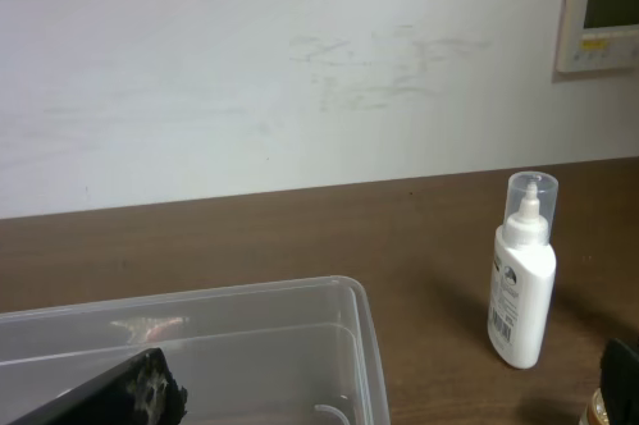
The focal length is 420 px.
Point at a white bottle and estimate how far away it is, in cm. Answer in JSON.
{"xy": [523, 270], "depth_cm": 26.8}
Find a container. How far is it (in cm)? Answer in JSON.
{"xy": [266, 346], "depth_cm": 27.5}
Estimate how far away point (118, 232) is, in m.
0.538
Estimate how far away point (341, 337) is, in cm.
27.1
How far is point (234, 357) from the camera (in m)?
0.277
